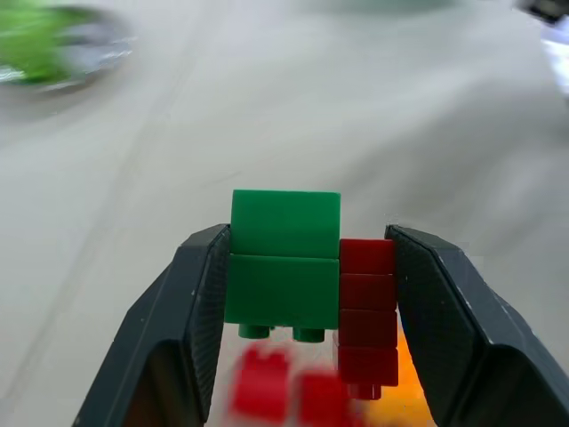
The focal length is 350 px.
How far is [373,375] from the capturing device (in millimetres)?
93

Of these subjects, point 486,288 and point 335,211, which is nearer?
point 486,288

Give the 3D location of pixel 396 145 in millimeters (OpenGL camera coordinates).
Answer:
(102, 63, -317)

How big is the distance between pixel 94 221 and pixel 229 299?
0.779 ft

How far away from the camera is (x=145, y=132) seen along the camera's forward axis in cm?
33.5

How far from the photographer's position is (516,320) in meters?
0.06

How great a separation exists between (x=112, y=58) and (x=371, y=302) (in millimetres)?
414

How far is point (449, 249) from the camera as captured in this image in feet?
0.25

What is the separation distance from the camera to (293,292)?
96 millimetres

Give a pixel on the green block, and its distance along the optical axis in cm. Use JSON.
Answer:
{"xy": [284, 261], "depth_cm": 9.7}

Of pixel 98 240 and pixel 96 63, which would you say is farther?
pixel 96 63

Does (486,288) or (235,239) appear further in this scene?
(235,239)

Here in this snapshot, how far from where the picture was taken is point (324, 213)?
0.10 meters

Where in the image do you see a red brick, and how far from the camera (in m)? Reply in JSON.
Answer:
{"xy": [366, 302], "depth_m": 0.095}

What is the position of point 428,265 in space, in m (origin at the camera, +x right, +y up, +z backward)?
(0.031, -0.011, -0.076)

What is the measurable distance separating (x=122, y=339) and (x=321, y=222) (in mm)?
57

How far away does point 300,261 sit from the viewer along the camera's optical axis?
0.316ft

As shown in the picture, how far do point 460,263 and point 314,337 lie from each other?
0.04 meters

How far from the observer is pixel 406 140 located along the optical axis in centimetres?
32.0
